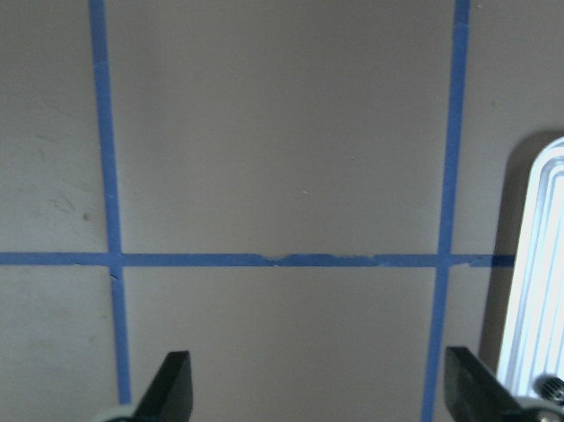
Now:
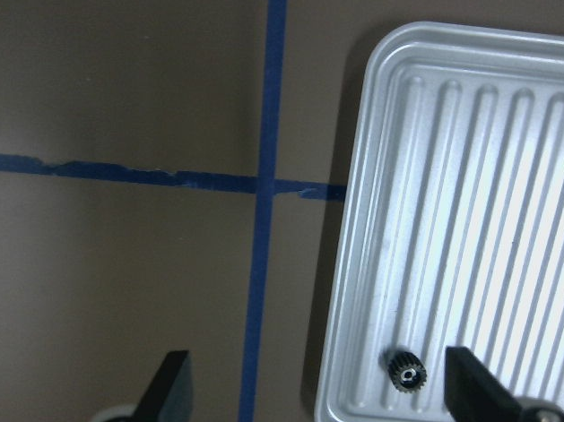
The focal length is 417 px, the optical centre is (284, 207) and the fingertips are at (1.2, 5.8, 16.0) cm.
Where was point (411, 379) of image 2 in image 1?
[562, 399]
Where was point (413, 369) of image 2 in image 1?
[563, 391]
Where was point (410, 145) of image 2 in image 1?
[561, 222]
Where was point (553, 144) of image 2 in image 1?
out of view
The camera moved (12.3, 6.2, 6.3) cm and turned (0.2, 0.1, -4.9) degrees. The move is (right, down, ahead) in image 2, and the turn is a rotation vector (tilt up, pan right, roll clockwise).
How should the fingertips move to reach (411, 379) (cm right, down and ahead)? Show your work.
Same point in image 1: (562, 399)
Lens distortion: small
With the camera's turn undone = (562, 399) rotated by (-0.2, -0.1, 4.9) degrees = (544, 424)
Parallax in x = 544 − 411 = 133 px
Pixels from centre = 544 − 284 = 260 px
Depth = (focal length × move right − pixels from centre × move ahead) ÷ parallax = (417 × 12.3 − 260 × 6.3) ÷ 133 = (5129.1 − 1638) ÷ 133 = 3491.1 ÷ 133 = 26.2 cm
Right of the camera = (x − centre x) × depth ÷ focal length = (411 − 284) × 26.2 ÷ 417 = 8.0 cm
Down from the camera = (y − centre y) × depth ÷ focal length = (379 − 207) × 26.2 ÷ 417 = 10.8 cm
From the fingertips = (right, down, depth) − fingertips = (8.0, 10.8, 26.2) − (1.2, 5.8, 16.0) = (6.8, 5.0, 10.2) cm
Between the fingers? no
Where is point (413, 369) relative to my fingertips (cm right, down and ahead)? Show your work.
Same point in image 1: (563, 391)
Lens distortion: small
With the camera's turn undone = (563, 391) rotated by (-0.2, -0.1, 4.9) degrees = (546, 416)
Parallax in x = 546 − 413 = 133 px
Pixels from centre = 546 − 284 = 262 px
Depth = (focal length × move right − pixels from centre × move ahead) ÷ parallax = (417 × 12.3 − 262 × 6.3) ÷ 133 = (5129.1 − 1650.6) ÷ 133 = 3478.5 ÷ 133 = 26.2 cm
Right of the camera = (x − centre x) × depth ÷ focal length = (413 − 284) × 26.2 ÷ 417 = 8.1 cm
Down from the camera = (y − centre y) × depth ÷ focal length = (369 − 207) × 26.2 ÷ 417 = 10.2 cm
From the fingertips = (right, down, depth) − fingertips = (8.1, 10.2, 26.2) − (1.2, 5.8, 16.0) = (6.9, 4.4, 10.2) cm
Between the fingers? no
